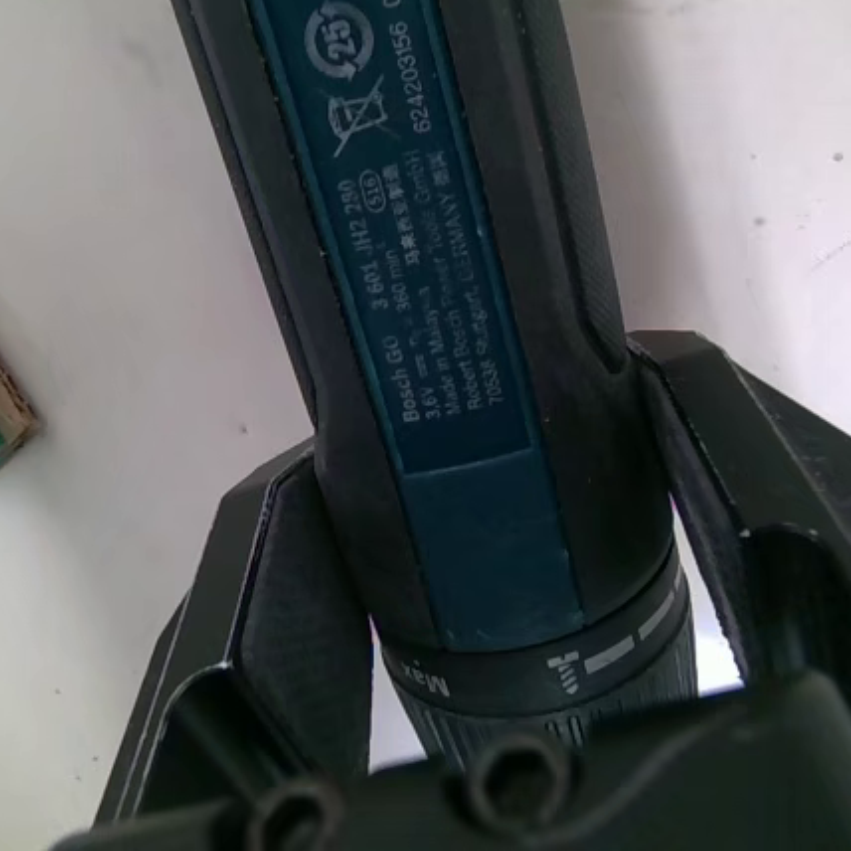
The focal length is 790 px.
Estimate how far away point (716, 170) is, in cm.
9.9
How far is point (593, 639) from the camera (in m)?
0.080
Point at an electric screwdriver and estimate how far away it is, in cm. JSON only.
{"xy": [378, 46], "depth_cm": 6.4}
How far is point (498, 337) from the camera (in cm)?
6.9
